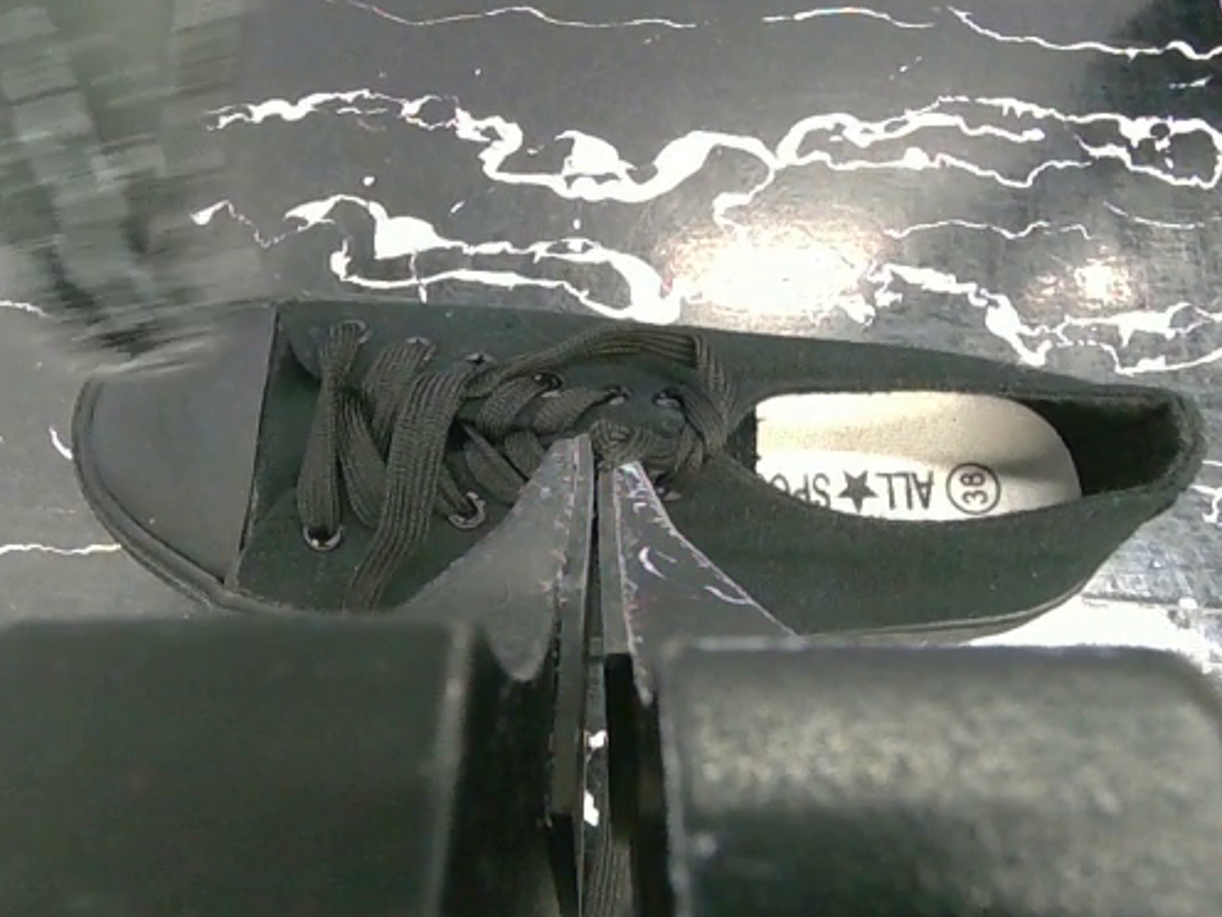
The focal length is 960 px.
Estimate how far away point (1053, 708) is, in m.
0.036
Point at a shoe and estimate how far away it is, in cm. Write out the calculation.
Location: (309, 467)
Opposite edges: (76, 445), (1179, 491)
Size in pixels = √((1179 − 76)² + (491 − 445)²) = 1104 px
Physical size ≈ 23.8 cm
Distance from the camera = focal length × physical size / size in pixels = 960 × 23.8 / 1104 = 20.7 cm
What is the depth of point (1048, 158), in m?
0.290
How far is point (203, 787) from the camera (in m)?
0.035
